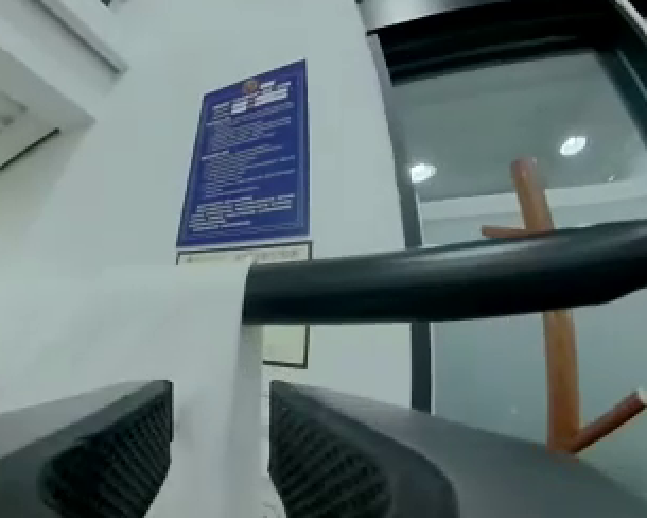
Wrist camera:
Query: what depth is point column 399, row 56 at
Give it in millimetres.
Result: 1062 mm
Query: what depth is point column 448, row 162 at
Give it in millimetres.
Result: 959 mm
Query: what depth is point column 503, row 119 at
Give it in millimetres.
Result: 956 mm
Query: what depth is point column 495, row 323 at
Give it in millimetres.
Result: 787 mm
Query: what depth is point column 336, row 71 at
Give it in millimetres.
Result: 662 mm
